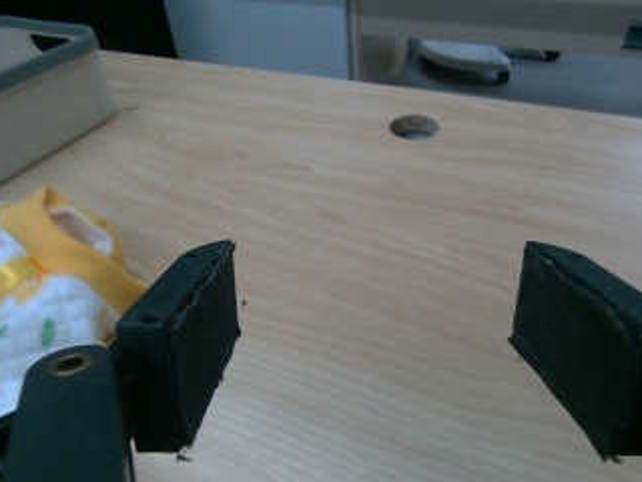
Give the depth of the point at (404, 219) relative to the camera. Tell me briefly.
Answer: From the lens, the point at (404, 219) is about 13 inches away.
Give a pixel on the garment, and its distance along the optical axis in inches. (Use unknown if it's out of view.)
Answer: (5, 292), 9 inches
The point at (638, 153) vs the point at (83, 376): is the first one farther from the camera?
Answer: yes
